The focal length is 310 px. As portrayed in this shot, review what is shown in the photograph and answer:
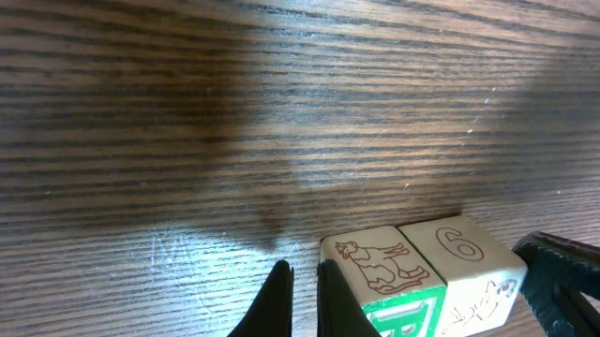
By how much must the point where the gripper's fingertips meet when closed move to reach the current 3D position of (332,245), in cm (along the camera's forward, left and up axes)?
(0.9, -1.1, 0.8)

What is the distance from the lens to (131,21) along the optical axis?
0.219ft

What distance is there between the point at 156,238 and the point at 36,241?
0.030 metres

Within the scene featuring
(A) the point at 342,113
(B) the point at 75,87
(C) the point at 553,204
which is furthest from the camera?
(C) the point at 553,204

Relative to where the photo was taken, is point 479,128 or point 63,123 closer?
point 63,123

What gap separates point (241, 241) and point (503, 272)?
0.084 meters

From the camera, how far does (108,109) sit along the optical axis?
0.239 feet

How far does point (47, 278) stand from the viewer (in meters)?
0.087

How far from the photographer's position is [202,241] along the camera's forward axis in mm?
96

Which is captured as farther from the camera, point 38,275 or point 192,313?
point 192,313

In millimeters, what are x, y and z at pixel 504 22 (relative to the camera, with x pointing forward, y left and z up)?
(91, -62, 44)

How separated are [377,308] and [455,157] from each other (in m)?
0.060

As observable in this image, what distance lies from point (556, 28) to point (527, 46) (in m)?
0.011

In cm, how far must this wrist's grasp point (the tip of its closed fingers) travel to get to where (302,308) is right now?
3.1

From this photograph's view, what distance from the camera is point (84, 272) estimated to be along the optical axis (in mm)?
89

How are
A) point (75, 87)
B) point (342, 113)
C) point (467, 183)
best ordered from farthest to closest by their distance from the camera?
point (467, 183) → point (342, 113) → point (75, 87)

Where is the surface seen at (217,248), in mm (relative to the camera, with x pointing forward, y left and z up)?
(98, 27, -26)

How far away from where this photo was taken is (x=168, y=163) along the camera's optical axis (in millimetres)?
82

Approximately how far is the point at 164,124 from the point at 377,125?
0.061 m

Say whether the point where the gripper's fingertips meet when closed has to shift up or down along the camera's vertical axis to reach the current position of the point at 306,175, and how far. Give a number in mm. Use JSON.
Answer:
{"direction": "up", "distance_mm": 32}

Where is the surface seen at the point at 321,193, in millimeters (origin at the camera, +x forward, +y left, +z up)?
(99, -6, -8)

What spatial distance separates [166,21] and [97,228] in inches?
2.33

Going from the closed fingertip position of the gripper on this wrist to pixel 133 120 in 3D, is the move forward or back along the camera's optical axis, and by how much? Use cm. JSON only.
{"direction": "back", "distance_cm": 2.0}

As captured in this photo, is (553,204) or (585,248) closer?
(585,248)

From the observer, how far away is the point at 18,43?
0.063 metres

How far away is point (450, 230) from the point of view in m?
0.112

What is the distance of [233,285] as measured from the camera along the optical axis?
10.6cm
